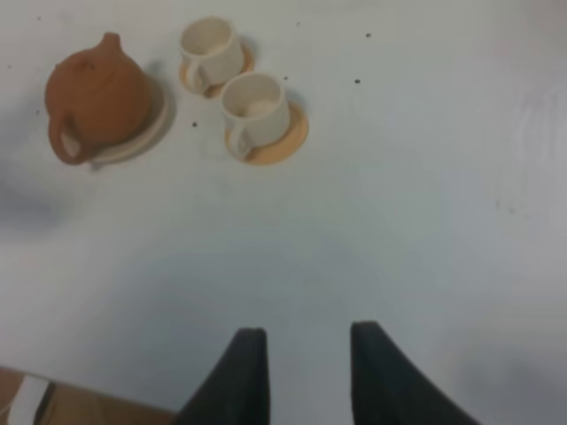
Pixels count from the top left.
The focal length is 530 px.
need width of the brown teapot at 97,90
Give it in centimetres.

9.5 centimetres

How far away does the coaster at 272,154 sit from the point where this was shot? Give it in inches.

18.3 inches

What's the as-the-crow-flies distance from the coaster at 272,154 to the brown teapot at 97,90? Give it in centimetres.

15.4 centimetres

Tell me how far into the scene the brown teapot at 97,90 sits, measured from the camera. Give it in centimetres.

44.8 centimetres

